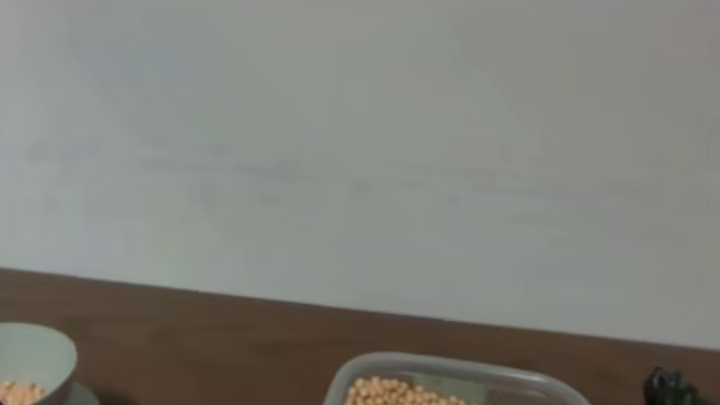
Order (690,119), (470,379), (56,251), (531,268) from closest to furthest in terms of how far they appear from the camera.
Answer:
(470,379)
(690,119)
(531,268)
(56,251)

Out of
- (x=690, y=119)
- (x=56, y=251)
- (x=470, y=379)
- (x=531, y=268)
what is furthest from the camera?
(x=56, y=251)

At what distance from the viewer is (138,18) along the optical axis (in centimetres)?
60.5

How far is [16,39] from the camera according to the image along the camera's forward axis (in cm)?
62.5

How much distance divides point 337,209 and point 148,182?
0.20 meters

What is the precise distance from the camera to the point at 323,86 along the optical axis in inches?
23.66

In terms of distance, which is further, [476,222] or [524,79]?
[476,222]

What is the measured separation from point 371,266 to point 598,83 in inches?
10.81

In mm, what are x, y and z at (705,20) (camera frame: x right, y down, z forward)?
(293, -155, 555)

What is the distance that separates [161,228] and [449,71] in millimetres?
341

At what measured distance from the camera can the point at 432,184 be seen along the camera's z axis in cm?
61.6

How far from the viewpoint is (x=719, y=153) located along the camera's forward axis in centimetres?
58.5

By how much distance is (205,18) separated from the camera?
0.60 meters

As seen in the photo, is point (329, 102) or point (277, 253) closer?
point (329, 102)

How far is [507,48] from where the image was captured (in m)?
0.58

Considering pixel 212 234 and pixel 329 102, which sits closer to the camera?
pixel 329 102

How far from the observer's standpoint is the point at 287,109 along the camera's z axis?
24.07 inches

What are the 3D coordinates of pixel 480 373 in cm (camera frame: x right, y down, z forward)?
(7.9, 11.4, 41.3)

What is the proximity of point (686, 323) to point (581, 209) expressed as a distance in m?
0.16

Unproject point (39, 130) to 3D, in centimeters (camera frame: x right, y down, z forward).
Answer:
(-34.6, -7.8, 64.8)

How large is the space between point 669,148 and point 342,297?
342 mm

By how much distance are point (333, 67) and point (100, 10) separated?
0.24 metres

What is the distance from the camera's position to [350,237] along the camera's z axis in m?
0.64
